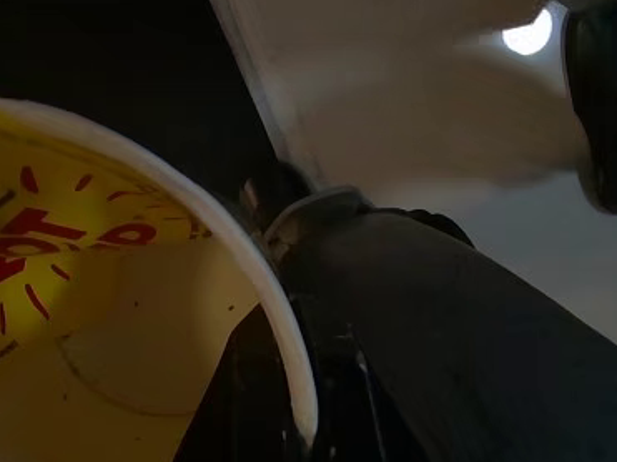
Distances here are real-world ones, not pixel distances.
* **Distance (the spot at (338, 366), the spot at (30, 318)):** 7.6cm
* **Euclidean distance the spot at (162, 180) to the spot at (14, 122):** 1.6cm
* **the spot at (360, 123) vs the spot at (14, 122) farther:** The spot at (360, 123)
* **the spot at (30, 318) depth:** 12.7cm
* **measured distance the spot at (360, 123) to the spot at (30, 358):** 49.6cm
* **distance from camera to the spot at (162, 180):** 7.0cm
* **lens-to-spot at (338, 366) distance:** 7.7cm
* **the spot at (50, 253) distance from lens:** 12.2cm
